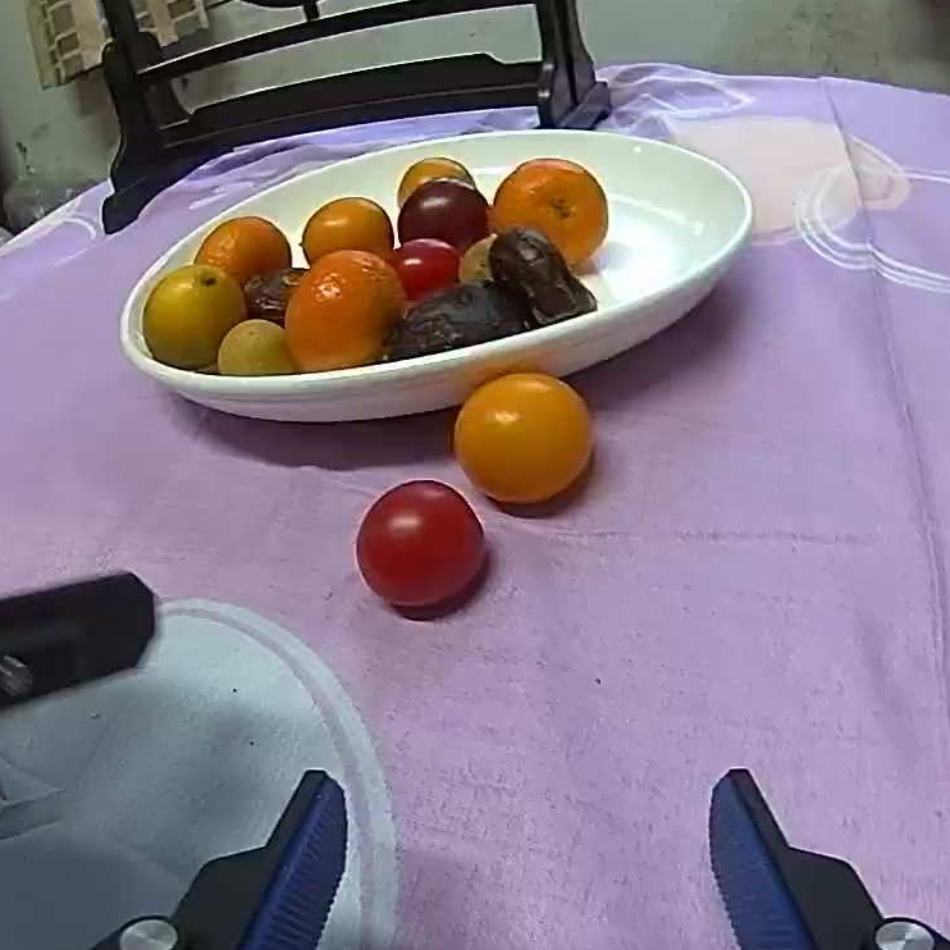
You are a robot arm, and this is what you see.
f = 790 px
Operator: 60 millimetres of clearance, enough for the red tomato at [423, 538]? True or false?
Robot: True
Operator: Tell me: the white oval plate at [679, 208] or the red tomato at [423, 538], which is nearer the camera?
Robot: The red tomato
